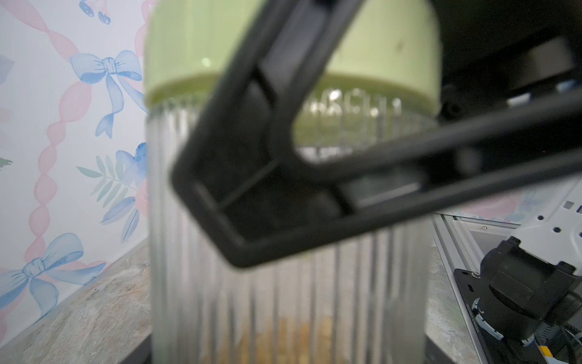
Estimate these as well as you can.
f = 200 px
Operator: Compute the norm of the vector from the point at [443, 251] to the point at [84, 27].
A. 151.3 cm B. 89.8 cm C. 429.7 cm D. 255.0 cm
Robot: B. 89.8 cm
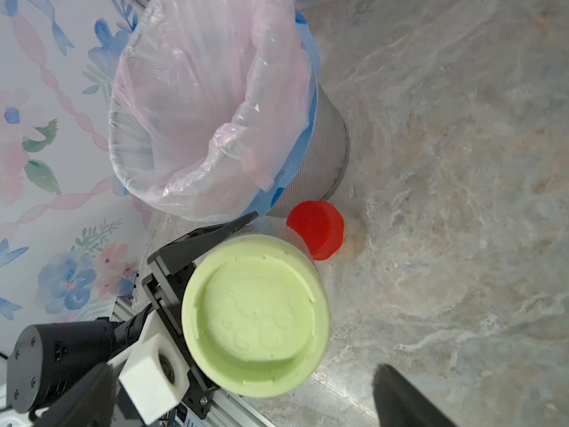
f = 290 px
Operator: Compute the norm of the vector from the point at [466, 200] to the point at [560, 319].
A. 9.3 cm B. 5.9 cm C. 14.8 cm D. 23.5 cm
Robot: C. 14.8 cm
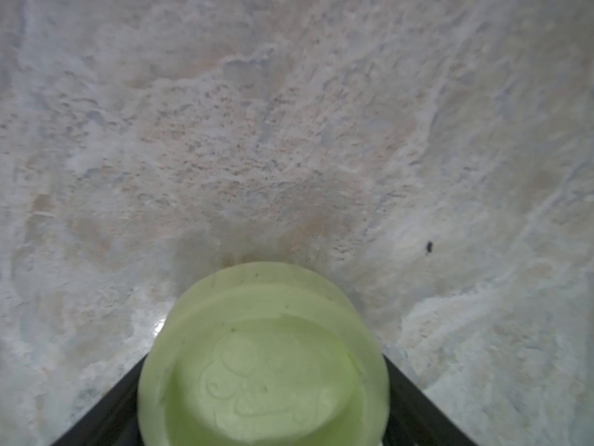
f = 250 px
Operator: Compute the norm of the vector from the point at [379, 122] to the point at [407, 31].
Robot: 2.2 cm.
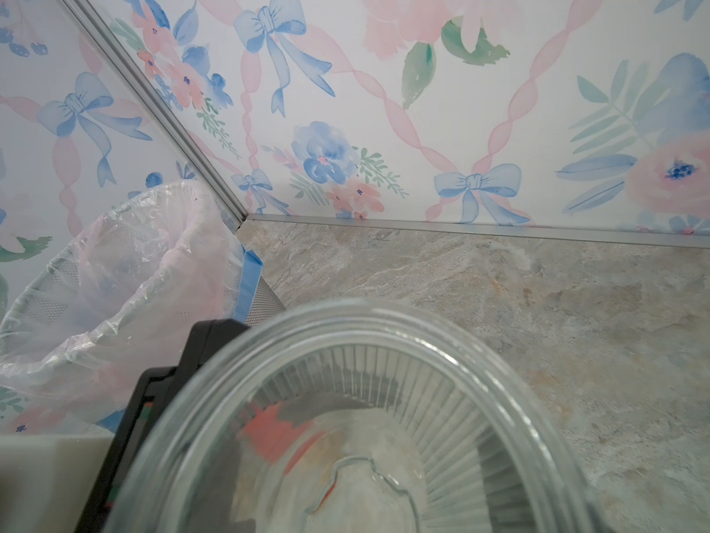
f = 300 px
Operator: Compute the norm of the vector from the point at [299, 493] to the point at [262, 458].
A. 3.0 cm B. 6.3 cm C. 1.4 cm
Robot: C. 1.4 cm
